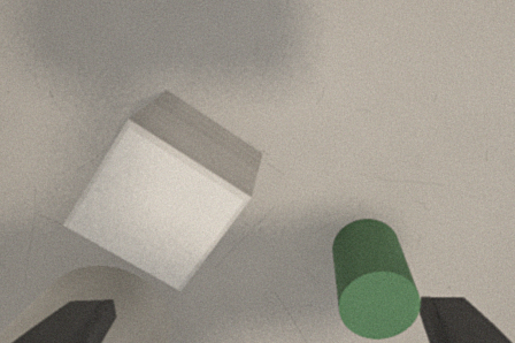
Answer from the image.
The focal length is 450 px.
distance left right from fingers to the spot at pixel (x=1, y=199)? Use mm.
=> left 94
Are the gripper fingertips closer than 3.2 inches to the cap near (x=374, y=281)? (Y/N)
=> Y
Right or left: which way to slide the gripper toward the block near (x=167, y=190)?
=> left
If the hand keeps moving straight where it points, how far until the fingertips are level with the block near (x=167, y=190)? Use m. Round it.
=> 0.02
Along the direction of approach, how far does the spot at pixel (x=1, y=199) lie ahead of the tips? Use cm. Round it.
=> 5
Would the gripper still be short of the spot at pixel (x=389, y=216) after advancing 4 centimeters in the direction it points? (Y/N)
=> Y
